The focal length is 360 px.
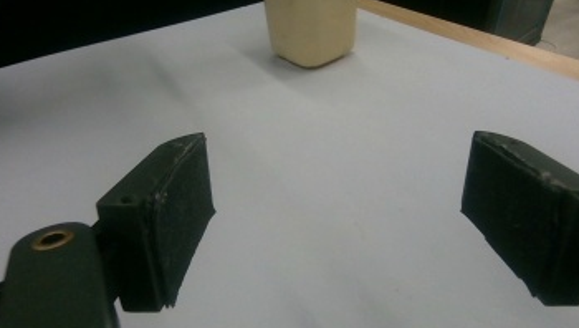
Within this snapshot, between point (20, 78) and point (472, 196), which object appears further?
point (20, 78)

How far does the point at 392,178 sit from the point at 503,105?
15.0 centimetres

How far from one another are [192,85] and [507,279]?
0.349 meters

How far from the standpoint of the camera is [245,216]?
0.245 metres

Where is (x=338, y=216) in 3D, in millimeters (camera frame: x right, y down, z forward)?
(32, 34, 236)

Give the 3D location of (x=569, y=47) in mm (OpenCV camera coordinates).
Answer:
(1581, -659, 1918)

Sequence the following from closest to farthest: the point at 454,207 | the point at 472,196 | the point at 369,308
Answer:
the point at 472,196 < the point at 369,308 < the point at 454,207

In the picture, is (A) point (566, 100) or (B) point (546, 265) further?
(A) point (566, 100)

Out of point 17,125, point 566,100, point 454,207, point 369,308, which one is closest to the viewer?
point 369,308

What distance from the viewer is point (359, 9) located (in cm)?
61.3

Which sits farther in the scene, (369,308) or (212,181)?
(212,181)

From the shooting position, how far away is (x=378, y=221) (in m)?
0.228

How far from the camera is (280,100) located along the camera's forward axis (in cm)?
36.3

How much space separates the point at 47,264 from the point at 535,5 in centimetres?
216.5

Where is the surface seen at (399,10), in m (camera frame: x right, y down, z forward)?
(0.185, -0.257, 0.593)

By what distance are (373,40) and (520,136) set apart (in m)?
0.243

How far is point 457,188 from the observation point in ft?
0.796

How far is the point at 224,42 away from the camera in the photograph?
499 millimetres

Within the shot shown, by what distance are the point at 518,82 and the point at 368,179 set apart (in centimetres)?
21.8

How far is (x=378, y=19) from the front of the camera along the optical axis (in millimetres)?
524

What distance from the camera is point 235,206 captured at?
253 mm

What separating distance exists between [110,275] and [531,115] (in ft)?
1.136

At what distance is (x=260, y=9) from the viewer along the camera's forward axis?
0.604 m
